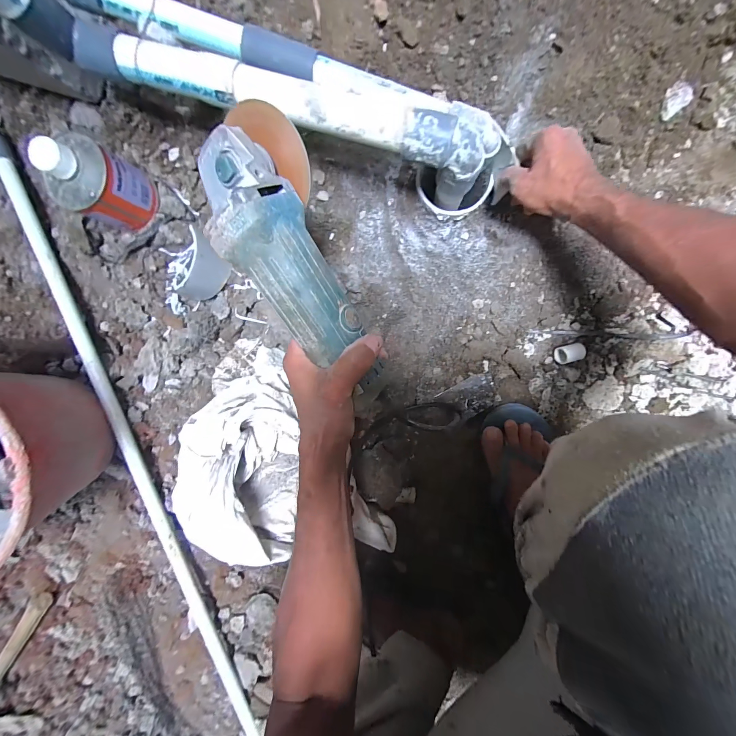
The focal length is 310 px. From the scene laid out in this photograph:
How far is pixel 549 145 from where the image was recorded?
35.0 centimetres

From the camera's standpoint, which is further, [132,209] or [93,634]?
[93,634]

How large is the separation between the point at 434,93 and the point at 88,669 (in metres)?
1.241

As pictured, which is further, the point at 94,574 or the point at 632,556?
the point at 94,574

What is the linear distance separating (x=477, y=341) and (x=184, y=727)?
38.61 inches

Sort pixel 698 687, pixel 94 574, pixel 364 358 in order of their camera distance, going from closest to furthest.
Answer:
pixel 698 687 → pixel 364 358 → pixel 94 574

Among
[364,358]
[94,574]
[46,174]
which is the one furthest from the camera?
[94,574]

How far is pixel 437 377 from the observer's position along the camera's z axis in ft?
1.602

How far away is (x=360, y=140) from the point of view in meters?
0.367

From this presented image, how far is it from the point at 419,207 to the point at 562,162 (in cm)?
20.8

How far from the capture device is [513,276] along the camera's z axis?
47.5cm

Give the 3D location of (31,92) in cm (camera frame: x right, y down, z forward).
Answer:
(-56.1, -46.0, 51.6)

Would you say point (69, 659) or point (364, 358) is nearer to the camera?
point (364, 358)

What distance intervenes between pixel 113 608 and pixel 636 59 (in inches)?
49.39

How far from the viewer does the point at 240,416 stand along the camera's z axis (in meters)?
0.380

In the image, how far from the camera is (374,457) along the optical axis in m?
0.480

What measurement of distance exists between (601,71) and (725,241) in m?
0.370

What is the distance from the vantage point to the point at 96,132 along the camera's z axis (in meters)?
0.517

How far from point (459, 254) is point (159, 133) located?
52.4 cm

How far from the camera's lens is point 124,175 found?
0.451m

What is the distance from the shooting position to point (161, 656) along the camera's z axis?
616mm

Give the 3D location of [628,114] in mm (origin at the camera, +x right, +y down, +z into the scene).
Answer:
(357, -348, 424)

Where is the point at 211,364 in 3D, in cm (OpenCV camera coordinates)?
(-27.4, -0.6, 54.2)
